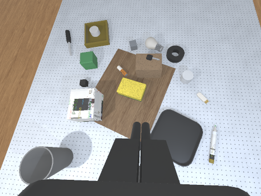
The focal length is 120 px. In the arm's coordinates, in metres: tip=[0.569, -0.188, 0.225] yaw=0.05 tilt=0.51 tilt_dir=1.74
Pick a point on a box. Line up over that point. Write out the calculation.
Box: at (85, 105)
Going straight down, the gripper lands at: (146, 133)
Error right in the image ~ -0.189 m
Error up in the image ~ 0.074 m
Image right, in the arm's axes = (cos(yaw), sin(yaw)) = (cos(0.05), sin(0.05)) = (0.999, 0.050)
Image up, in the arm's axes = (-sin(yaw), cos(yaw)) = (-0.050, 0.999)
Move = error right * image right + error up * image up = -0.189 * (0.999, 0.050) + 0.074 * (-0.050, 0.999) = (-0.193, 0.064) m
Goal = tip + move = (0.569, -0.188) + (-0.193, 0.064) = (0.376, -0.124) m
Length of the move = sqrt((-0.193)**2 + 0.064**2) = 0.203 m
Lined up before moving (within 0.02 m)? 0.203 >= 0.02, so no
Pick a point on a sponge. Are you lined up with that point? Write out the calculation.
Sponge: at (131, 89)
Going straight down, the gripper lands at: (146, 133)
Error right in the image ~ -0.056 m
Error up in the image ~ 0.146 m
Image right, in the arm's axes = (cos(yaw), sin(yaw)) = (cos(0.05), sin(0.05)) = (0.999, 0.050)
Image up, in the arm's axes = (-sin(yaw), cos(yaw)) = (-0.050, 0.999)
Move = error right * image right + error up * image up = -0.056 * (0.999, 0.050) + 0.146 * (-0.050, 0.999) = (-0.063, 0.143) m
Goal = tip + move = (0.569, -0.188) + (-0.063, 0.143) = (0.506, -0.045) m
Length of the move = sqrt((-0.063)**2 + 0.143**2) = 0.156 m
Lined up (within 0.02 m)? 0.156 >= 0.02, so no
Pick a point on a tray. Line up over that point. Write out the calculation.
Tray: at (178, 135)
Going straight down, the gripper lands at: (146, 133)
Error right in the image ~ 0.107 m
Error up in the image ~ -0.004 m
Image right, in the arm's axes = (cos(yaw), sin(yaw)) = (cos(0.05), sin(0.05)) = (0.999, 0.050)
Image up, in the arm's axes = (-sin(yaw), cos(yaw)) = (-0.050, 0.999)
Move = error right * image right + error up * image up = 0.107 * (0.999, 0.050) + (-0.004) * (-0.050, 0.999) = (0.107, 0.001) m
Goal = tip + move = (0.569, -0.188) + (0.107, 0.001) = (0.676, -0.187) m
Length of the move = sqrt(0.107**2 + 0.001**2) = 0.107 m
Lined up before moving (within 0.02 m)? 0.107 >= 0.02, so no
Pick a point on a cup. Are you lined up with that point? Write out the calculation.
Cup: at (42, 163)
Going straight down, the gripper lands at: (146, 133)
Error right in the image ~ -0.301 m
Error up in the image ~ -0.097 m
Image right, in the arm's axes = (cos(yaw), sin(yaw)) = (cos(0.05), sin(0.05)) = (0.999, 0.050)
Image up, in the arm's axes = (-sin(yaw), cos(yaw)) = (-0.050, 0.999)
Move = error right * image right + error up * image up = -0.301 * (0.999, 0.050) + (-0.097) * (-0.050, 0.999) = (-0.296, -0.112) m
Goal = tip + move = (0.569, -0.188) + (-0.296, -0.112) = (0.273, -0.300) m
Length of the move = sqrt((-0.296)**2 + (-0.112)**2) = 0.316 m
Lined up (within 0.02 m)? 0.316 >= 0.02, so no
